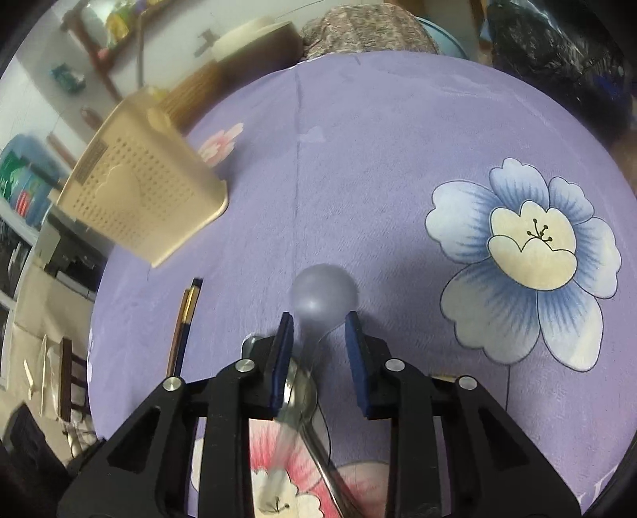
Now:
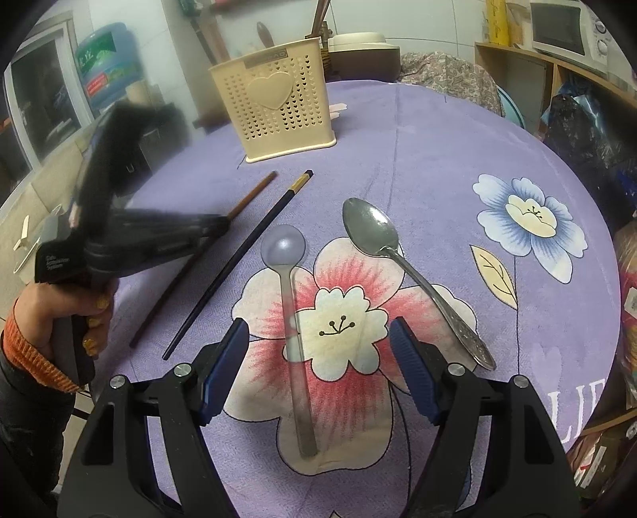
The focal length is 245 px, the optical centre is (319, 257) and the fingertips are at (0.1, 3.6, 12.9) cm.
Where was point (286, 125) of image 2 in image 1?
[160, 217]
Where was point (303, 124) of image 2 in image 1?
[176, 206]
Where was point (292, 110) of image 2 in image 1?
[154, 198]
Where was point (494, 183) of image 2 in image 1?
[462, 196]
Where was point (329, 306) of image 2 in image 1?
[261, 487]
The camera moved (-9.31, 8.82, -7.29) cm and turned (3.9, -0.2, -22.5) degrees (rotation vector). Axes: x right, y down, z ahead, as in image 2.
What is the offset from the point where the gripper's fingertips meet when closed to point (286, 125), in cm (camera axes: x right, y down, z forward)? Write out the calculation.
Match in image 1: (160, 217)
Lens distortion: too large to triangulate
Depth by eye ~ 28.9 cm
Right of the camera ~ -4.3 cm
Down from the camera ~ -17.4 cm
From the fingertips = (right, down, depth) - fingertips = (-4.3, -17.4, 28.9) - (0.1, 3.6, 12.9) = (-4.4, -21.0, 16.0) cm
Would closing now pinch that exact spot? no
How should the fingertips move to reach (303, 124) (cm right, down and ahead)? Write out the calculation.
Match in image 1: (176, 206)
Lens distortion: too large to triangulate
Depth by eye ~ 28.9 cm
Right of the camera ~ -2.1 cm
Down from the camera ~ -17.5 cm
From the fingertips = (right, down, depth) - fingertips = (-2.1, -17.5, 28.9) - (0.1, 3.6, 12.9) = (-2.2, -21.1, 16.0) cm
Would closing now pinch that exact spot? no
